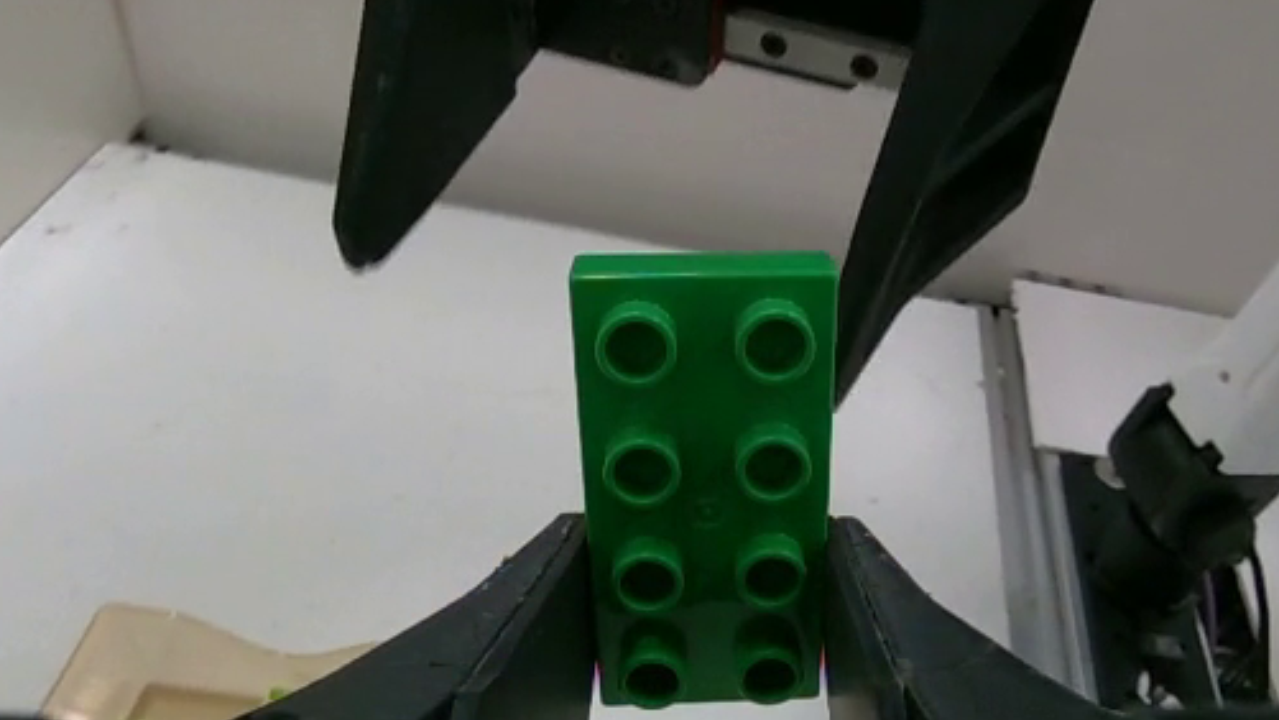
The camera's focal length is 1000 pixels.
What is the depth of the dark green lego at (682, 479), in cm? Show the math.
Real size ≈ 3.1 cm
Opposite edges: (584, 482), (829, 476)
Size in pixels = √((829 - 584)² + (482 - 476)²) = 245 px
Distance = focal length × real size / size in pixels = 1000 × 3.1 / 245 = 12.7 cm
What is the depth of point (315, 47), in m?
0.757
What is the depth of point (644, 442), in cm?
12.0
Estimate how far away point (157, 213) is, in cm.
72.6
